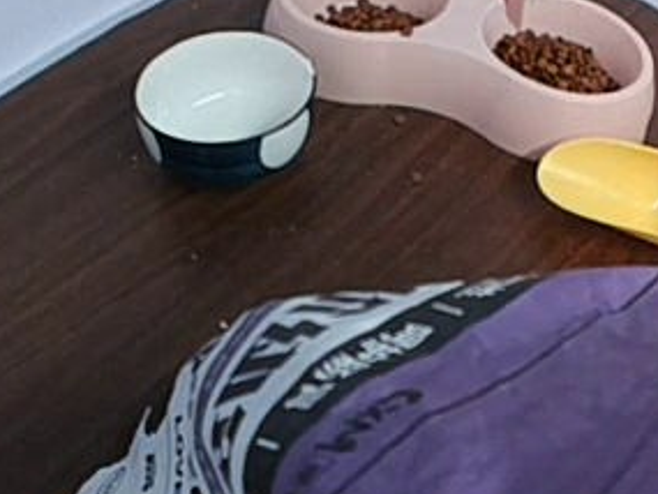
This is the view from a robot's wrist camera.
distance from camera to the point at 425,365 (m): 0.13
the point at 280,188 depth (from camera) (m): 0.51
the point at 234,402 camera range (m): 0.15
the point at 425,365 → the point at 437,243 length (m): 0.36
